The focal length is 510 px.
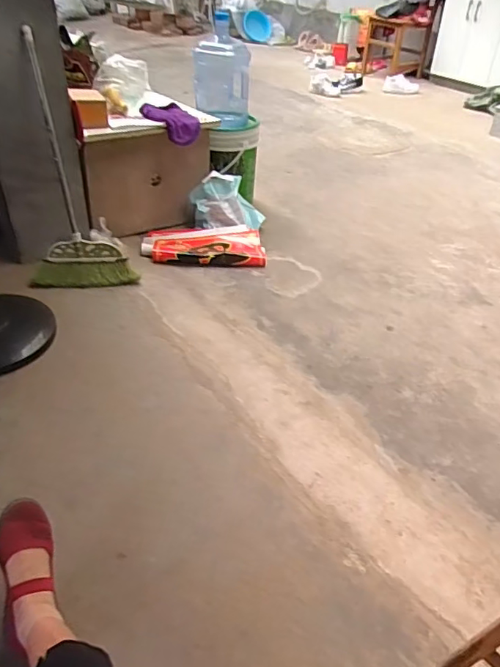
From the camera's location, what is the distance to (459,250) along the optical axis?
7.405 ft

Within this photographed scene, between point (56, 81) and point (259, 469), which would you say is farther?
point (56, 81)

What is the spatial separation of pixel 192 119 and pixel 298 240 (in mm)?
654

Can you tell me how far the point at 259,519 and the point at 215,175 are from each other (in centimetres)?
152.9

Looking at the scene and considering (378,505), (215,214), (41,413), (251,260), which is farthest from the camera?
(215,214)

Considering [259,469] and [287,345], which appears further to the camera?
[287,345]

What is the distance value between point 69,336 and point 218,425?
26.92 inches

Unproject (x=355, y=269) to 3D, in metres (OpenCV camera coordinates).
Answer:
(0.421, -0.256, 2.049)

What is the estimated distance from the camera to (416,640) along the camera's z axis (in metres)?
0.92

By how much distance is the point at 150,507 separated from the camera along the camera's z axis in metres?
1.13

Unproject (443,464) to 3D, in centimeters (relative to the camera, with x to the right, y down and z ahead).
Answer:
(48.9, 33.0, 128.4)

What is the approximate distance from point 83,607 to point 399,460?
0.80 metres

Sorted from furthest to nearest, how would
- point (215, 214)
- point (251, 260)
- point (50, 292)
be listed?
point (215, 214) > point (251, 260) > point (50, 292)

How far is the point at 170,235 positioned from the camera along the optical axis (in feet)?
7.50

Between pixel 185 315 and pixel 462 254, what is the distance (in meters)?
1.26

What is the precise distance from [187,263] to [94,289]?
0.39 metres

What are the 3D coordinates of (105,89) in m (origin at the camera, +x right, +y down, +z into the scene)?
(-0.556, -0.936, 1.987)

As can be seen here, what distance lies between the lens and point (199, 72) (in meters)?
2.12

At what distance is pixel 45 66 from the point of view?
1.54m

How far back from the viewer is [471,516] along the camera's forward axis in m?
1.16

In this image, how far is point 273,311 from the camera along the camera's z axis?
1835mm

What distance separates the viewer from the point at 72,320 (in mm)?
1756
